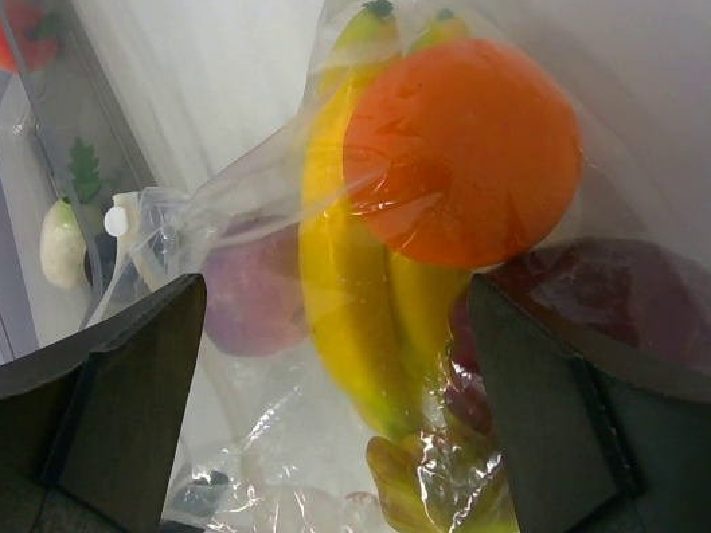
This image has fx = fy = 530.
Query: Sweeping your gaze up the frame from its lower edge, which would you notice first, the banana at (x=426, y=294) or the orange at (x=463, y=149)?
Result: the banana
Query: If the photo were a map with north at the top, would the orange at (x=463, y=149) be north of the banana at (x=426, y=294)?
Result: yes
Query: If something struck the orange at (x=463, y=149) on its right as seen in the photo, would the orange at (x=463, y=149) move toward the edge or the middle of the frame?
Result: the middle
